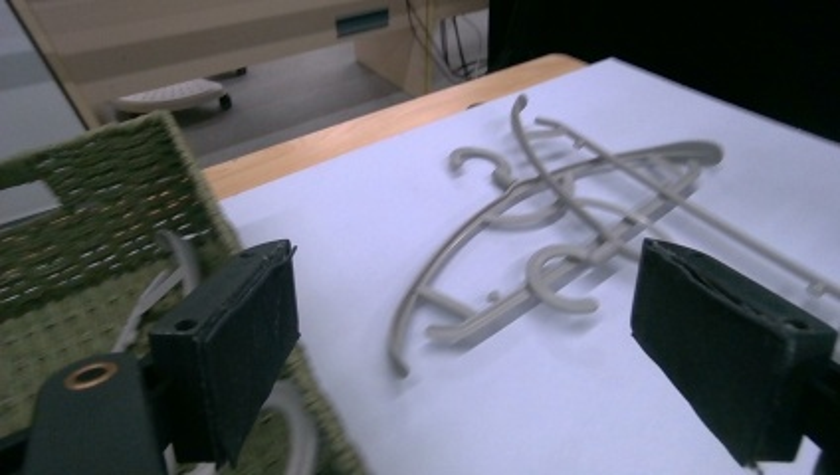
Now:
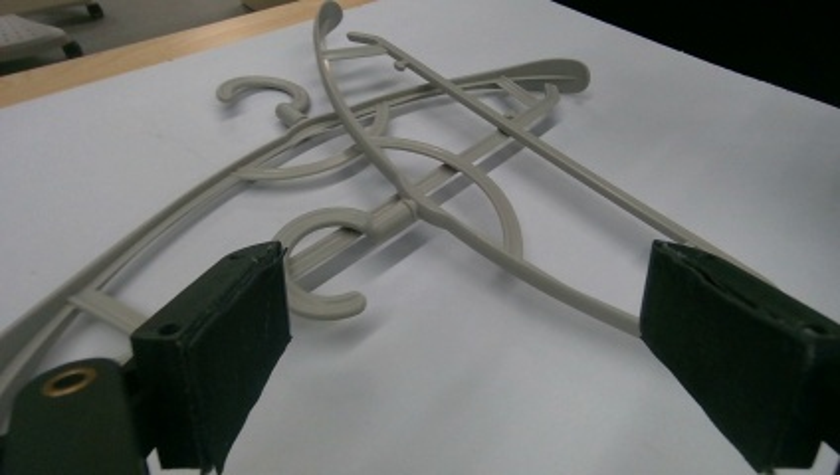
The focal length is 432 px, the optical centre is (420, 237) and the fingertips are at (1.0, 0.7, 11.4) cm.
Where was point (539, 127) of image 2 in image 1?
[684, 192]
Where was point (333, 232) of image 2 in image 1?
[561, 260]
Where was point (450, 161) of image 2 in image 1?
[628, 215]
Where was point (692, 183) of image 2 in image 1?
[817, 237]
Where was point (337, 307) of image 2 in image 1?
[582, 305]
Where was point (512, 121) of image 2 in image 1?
[666, 187]
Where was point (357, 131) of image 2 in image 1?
[562, 191]
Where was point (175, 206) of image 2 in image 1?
[451, 237]
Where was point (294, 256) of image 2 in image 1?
[542, 272]
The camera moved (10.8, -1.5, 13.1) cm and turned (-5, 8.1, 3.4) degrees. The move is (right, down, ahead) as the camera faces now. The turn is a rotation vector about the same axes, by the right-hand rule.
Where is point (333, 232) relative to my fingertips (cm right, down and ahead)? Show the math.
Same point in image 1: (561, 260)
Lens distortion: small
Without the rotation = (561, 260) rotated by (5, -8.1, -3.4) degrees = (496, 216)
Shift in x = 496 - 333 = 163 px
Pixels from centre = 496 - 420 = 76 px
Depth = (focal length * move right - pixels from centre * move ahead) / shift = (432 * 10.8 - 76 * 13.1) / 163 = (4665.6 - 995.6) / 163 = 3670 / 163 = 22.5 cm
Right of the camera = (x - centre x) * depth / focal length = (333 - 420) * 22.5 / 432 = -4.5 cm
Down from the camera = (y - centre y) * depth / focal length = (232 - 237) * 22.5 / 432 = -0.3 cm
From the fingertips = (right, down, depth) - fingertips = (-4.5, -0.3, 22.5) - (1.0, 0.7, 11.4) = (-5.5, -1.0, 11.1) cm
Between the fingers? no
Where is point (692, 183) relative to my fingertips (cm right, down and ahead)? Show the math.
Same point in image 1: (817, 237)
Lens distortion: small, but the shift is too small to rely on once the turn is undone
Depth: about 29.1 cm
Right of the camera: about 18.5 cm
Down from the camera: about -3.7 cm
From the fingertips = (right, down, depth) - fingertips = (18.5, -3.7, 29.1) - (1.0, 0.7, 11.4) = (17.5, -4.4, 17.7) cm
Between the fingers? no
